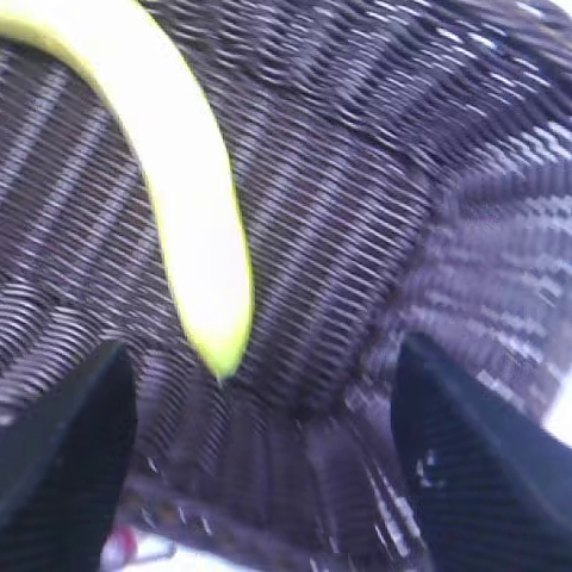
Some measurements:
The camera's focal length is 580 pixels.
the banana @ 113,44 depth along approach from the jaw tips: 0.160 m.
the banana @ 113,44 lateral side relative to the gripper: Left.
